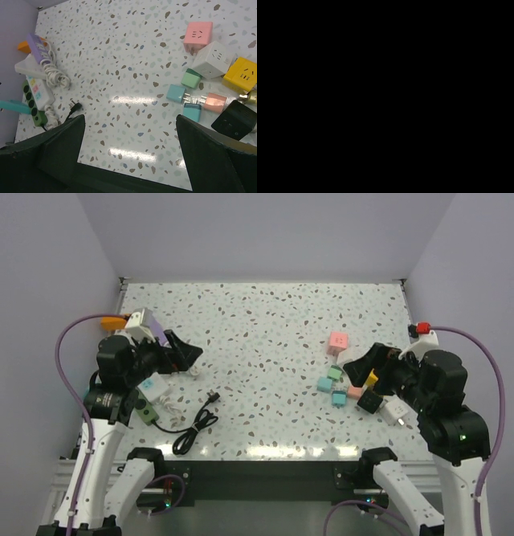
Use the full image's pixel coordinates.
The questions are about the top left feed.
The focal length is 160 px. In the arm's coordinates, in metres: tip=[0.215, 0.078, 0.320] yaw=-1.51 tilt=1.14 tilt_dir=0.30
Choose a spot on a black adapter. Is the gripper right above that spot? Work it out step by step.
Black adapter: pixel (235, 118)
Spot straight below the gripper: (183, 126)
Offset right in the picture: about 0.113 m
Offset up in the picture: about 0.013 m
Picture right, in the arm's axes = (cos(yaw), sin(yaw)) = (cos(-1.51), sin(-1.51)) = (0.061, -0.998)
Picture up, in the arm's axes = (-sin(yaw), cos(yaw)) = (0.998, 0.061)
Move = offset right * picture right + offset up * picture up = 0.113 * (0.061, -0.998) + 0.013 * (0.998, 0.061) = (0.020, -0.112) m
Goal = tip + move = (0.215, 0.078) + (0.020, -0.112) = (0.235, -0.034) m
Distance to move = sqrt(0.020^2 + (-0.112)^2) = 0.114 m
Lined up (within 0.02 m)? 0.114 >= 0.02, so no
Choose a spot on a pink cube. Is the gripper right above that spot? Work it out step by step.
Pink cube: pixel (197, 34)
Spot straight below the gripper: (183, 126)
Offset right in the picture: about 0.059 m
Offset up in the picture: about 0.224 m
Picture right, in the arm's axes = (cos(yaw), sin(yaw)) = (cos(-1.51), sin(-1.51)) = (0.061, -0.998)
Picture up, in the arm's axes = (-sin(yaw), cos(yaw)) = (0.998, 0.061)
Move = offset right * picture right + offset up * picture up = 0.059 * (0.061, -0.998) + 0.224 * (0.998, 0.061) = (0.227, -0.045) m
Goal = tip + move = (0.215, 0.078) + (0.227, -0.045) = (0.442, 0.033) m
Distance to move = sqrt(0.227^2 + (-0.045)^2) = 0.231 m
Lined up (within 0.02 m)? 0.231 >= 0.02, so no
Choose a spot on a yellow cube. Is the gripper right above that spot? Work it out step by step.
Yellow cube: pixel (243, 74)
Spot straight below the gripper: (183, 126)
Offset right in the picture: about 0.140 m
Offset up in the picture: about 0.108 m
Picture right, in the arm's axes = (cos(yaw), sin(yaw)) = (cos(-1.51), sin(-1.51)) = (0.061, -0.998)
Picture up, in the arm's axes = (-sin(yaw), cos(yaw)) = (0.998, 0.061)
Move = offset right * picture right + offset up * picture up = 0.140 * (0.061, -0.998) + 0.108 * (0.998, 0.061) = (0.116, -0.133) m
Goal = tip + move = (0.215, 0.078) + (0.116, -0.133) = (0.331, -0.055) m
Distance to move = sqrt(0.116^2 + (-0.133)^2) = 0.176 m
Lined up (within 0.02 m)? 0.176 >= 0.02, so no
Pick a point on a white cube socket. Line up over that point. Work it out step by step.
White cube socket: pixel (212, 59)
Spot straight below the gripper: (183, 126)
Offset right in the picture: about 0.085 m
Offset up in the picture: about 0.141 m
Picture right, in the arm's axes = (cos(yaw), sin(yaw)) = (cos(-1.51), sin(-1.51)) = (0.061, -0.998)
Picture up, in the arm's axes = (-sin(yaw), cos(yaw)) = (0.998, 0.061)
Move = offset right * picture right + offset up * picture up = 0.085 * (0.061, -0.998) + 0.141 * (0.998, 0.061) = (0.146, -0.076) m
Goal = tip + move = (0.215, 0.078) + (0.146, -0.076) = (0.361, 0.002) m
Distance to move = sqrt(0.146^2 + (-0.076)^2) = 0.165 m
Lined up before moving (within 0.02 m)? 0.165 >= 0.02, so no
